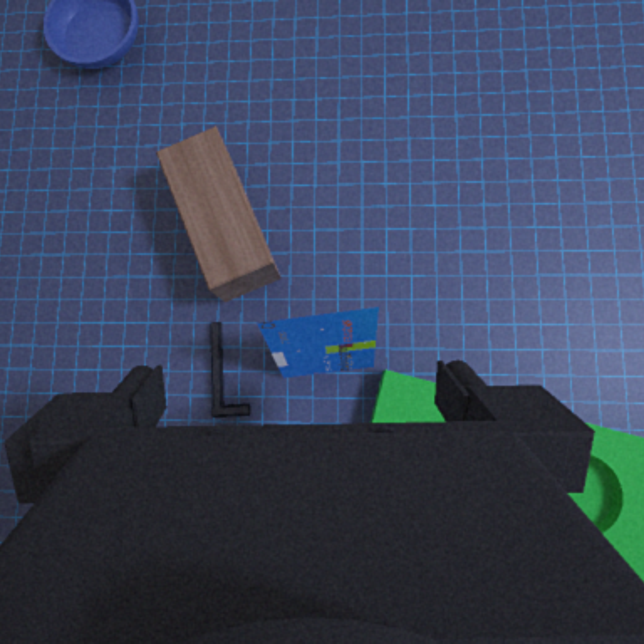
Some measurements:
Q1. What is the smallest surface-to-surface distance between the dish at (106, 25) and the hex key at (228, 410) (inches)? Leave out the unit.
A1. 6

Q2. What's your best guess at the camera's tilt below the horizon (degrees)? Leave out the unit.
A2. 81

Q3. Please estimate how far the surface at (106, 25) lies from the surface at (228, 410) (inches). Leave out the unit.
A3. 9

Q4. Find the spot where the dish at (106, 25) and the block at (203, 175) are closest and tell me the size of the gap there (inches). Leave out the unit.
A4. 3

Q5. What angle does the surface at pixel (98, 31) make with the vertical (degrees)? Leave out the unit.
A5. 90

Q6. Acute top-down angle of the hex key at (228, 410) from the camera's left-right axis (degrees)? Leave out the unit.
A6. 86

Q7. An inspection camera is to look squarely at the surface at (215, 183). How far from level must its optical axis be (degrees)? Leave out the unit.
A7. 90

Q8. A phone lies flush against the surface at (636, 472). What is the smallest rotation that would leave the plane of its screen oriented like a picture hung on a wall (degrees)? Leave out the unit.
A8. 90

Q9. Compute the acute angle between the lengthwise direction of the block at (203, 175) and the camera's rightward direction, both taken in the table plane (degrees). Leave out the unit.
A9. 67

